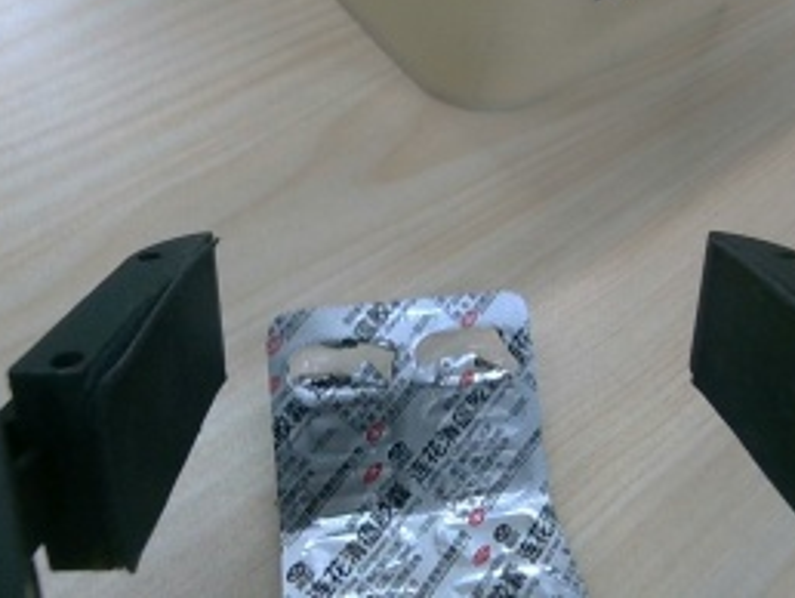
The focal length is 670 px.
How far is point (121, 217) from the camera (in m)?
0.178
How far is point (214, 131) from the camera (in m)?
0.196
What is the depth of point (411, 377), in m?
0.144
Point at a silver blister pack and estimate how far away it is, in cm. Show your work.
Position in the image: (417, 513)
Edge pixels: (275, 460), (539, 444)
Size in pixels = √((539 − 275)² + (460 − 444)²) = 264 px
Physical size ≈ 5.7 cm
Depth = focal length × physical size ÷ size in pixels = 670 × 5.7 ÷ 264 = 14.5 cm
